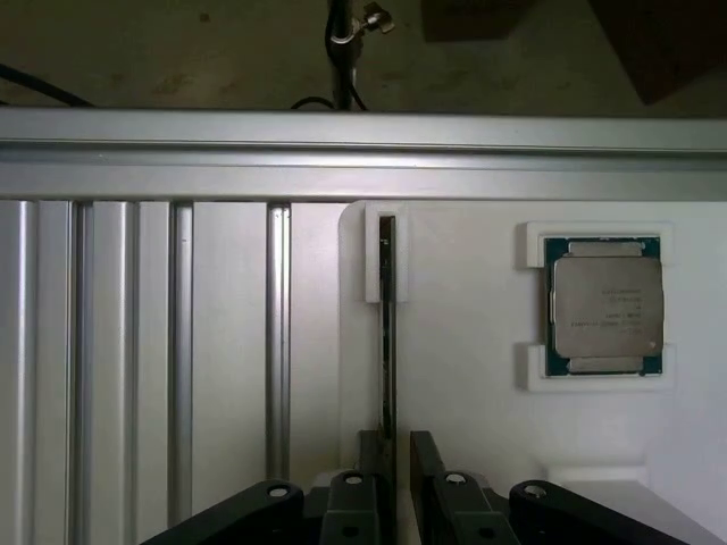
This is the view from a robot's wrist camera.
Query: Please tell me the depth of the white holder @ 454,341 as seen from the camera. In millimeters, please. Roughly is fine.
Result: Its depth is about 175 mm.
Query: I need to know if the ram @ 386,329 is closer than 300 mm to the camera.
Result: yes
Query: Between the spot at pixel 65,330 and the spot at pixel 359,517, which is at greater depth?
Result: The spot at pixel 65,330.
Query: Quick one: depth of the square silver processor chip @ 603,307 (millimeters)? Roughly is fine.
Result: Around 164 mm.
